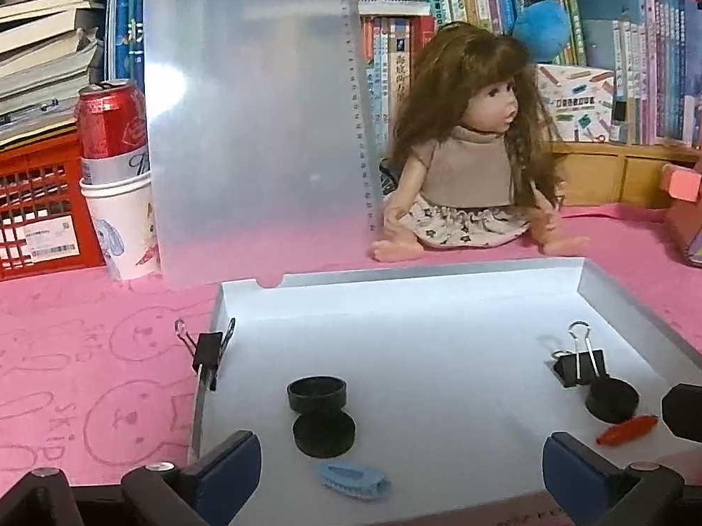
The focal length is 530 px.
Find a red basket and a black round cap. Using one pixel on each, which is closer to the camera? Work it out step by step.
Red basket: pixel (7, 216), depth ≈ 43.5 cm
Black round cap: pixel (311, 394), depth ≈ 30.8 cm
Depths: 30.8 < 43.5
Closer: black round cap
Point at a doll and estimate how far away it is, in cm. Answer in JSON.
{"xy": [472, 155], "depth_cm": 51.4}
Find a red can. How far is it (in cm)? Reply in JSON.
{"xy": [112, 107], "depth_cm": 37.4}
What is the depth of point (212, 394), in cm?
29.5
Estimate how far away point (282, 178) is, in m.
0.485
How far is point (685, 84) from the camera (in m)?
0.666
